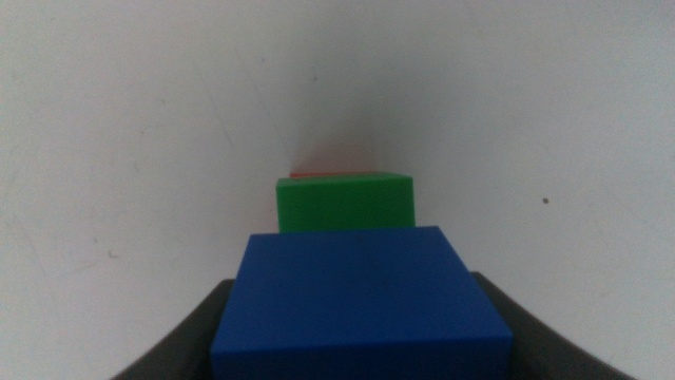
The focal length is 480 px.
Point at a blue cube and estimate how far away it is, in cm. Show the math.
Location: (360, 306)
Opposite edges: (227, 303), (490, 303)
Size in the image = 490 − 227 = 263 px
Actual size ≈ 5.5 cm
Distance = focal length × actual size / size in the image = 480 × 5.5 / 263 = 10.0 cm
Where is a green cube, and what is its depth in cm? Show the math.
Location: (345, 204)
Opposite edges: (277, 204), (413, 198)
Size in the image = √((413 − 277)² + (204 − 198)²) = 136 px
Actual size ≈ 4.8 cm
Distance = focal length × actual size / size in the image = 480 × 4.8 / 136 = 16.9 cm
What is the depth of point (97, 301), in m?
0.256
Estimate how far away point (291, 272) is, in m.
0.116
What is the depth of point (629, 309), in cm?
28.2
